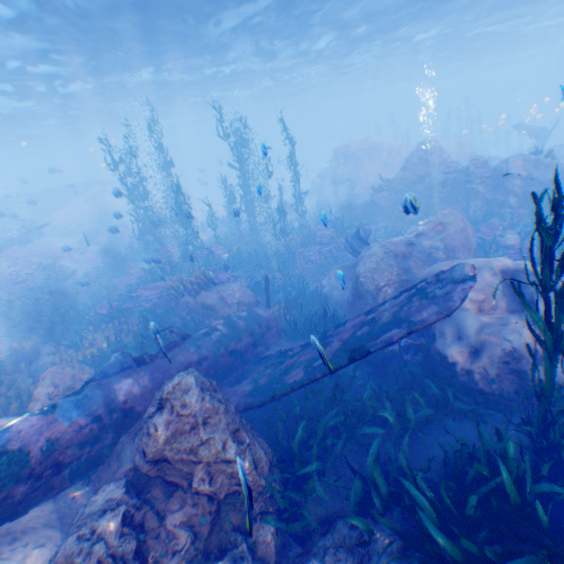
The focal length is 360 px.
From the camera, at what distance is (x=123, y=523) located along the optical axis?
4.94 metres

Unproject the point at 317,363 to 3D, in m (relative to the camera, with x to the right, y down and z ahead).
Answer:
(0.67, 1.47, 6.70)

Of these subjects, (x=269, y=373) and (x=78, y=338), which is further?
(x=78, y=338)

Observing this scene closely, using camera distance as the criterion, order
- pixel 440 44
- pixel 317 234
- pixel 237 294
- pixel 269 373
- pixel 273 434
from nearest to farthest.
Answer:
pixel 273 434
pixel 269 373
pixel 237 294
pixel 317 234
pixel 440 44

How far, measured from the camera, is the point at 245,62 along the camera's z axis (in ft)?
89.3

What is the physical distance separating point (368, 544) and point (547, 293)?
3899 mm

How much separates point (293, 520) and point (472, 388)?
3.79 meters

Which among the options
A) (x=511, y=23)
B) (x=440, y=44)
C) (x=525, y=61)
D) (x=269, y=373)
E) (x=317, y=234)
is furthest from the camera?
(x=525, y=61)

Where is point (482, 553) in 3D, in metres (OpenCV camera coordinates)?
(2.20, 2.95, 4.05)

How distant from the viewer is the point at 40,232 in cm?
2811

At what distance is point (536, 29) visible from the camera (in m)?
32.8

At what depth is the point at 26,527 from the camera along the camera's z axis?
19.1 ft

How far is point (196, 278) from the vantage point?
13.0 meters

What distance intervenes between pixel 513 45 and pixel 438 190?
36214 millimetres

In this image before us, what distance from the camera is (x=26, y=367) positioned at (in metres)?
11.6

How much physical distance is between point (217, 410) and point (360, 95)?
62712 mm

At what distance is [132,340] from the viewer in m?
12.0

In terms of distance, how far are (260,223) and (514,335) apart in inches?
917

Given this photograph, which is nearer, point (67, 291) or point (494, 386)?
point (494, 386)

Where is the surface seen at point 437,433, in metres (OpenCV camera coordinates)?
(2.75, 2.65, 6.42)

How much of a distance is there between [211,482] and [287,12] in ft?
73.7

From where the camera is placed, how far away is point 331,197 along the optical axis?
3090 cm

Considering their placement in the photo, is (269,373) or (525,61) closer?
(269,373)
